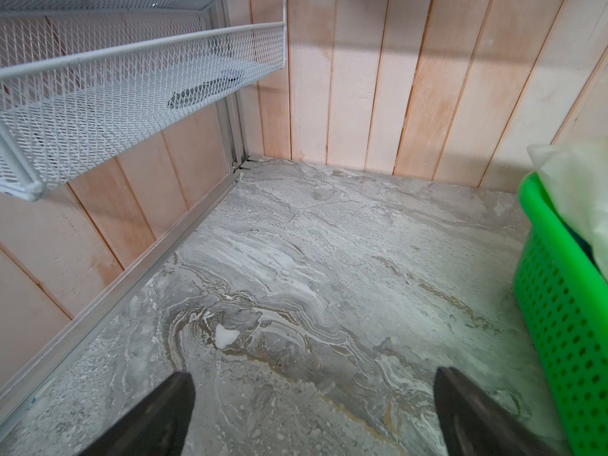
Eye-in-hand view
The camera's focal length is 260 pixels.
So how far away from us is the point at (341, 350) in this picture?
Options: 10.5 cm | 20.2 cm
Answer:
20.2 cm
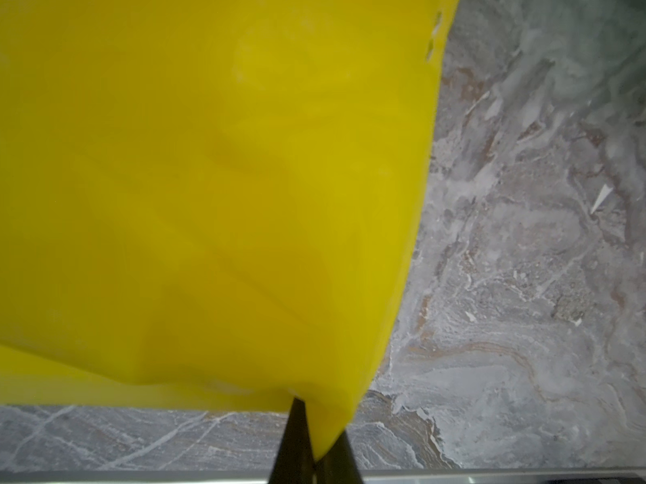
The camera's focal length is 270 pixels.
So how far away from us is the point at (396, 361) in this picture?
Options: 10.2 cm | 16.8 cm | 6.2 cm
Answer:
16.8 cm
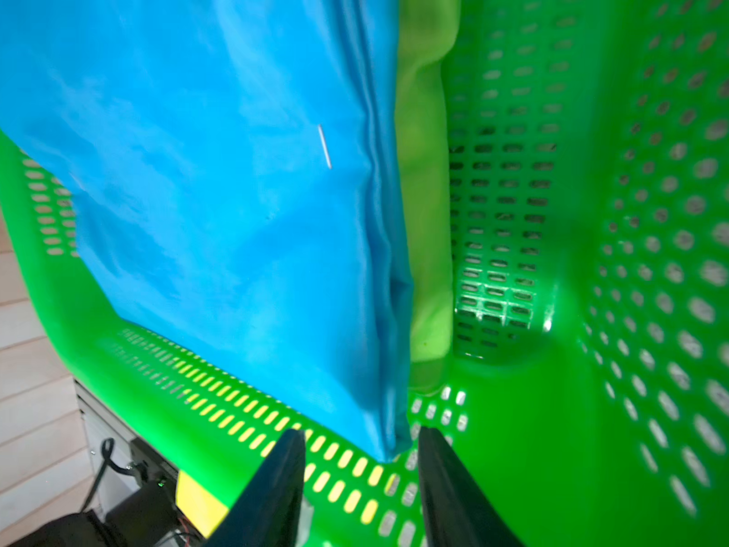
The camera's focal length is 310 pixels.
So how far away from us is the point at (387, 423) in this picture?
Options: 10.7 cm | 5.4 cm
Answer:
10.7 cm
